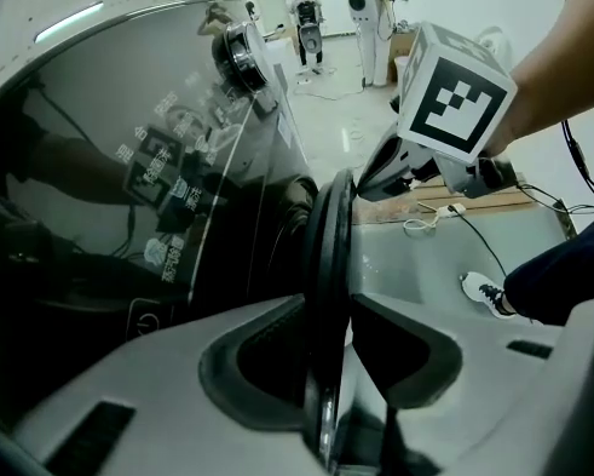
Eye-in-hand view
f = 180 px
Operator: The surface at <305, 148> — depth (m)? Leave out the unit.
Robot: 1.558
Operator: The surface at <414, 200> — depth (m)? Leave out the unit.
Robot: 0.819
Operator: The surface at <472, 222> — depth (m)? Leave out the unit.
Robot: 0.673
